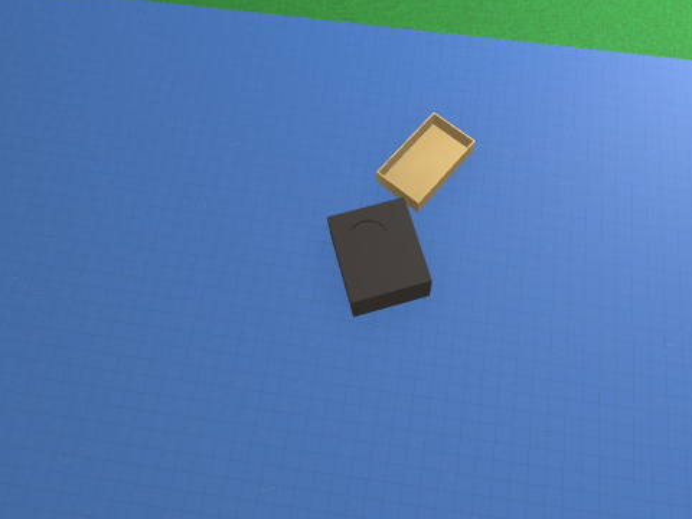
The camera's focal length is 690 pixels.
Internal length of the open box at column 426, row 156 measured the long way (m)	0.09 m
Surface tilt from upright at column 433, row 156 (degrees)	90°
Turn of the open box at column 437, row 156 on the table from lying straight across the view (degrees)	49°
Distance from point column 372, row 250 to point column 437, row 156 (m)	0.15 m
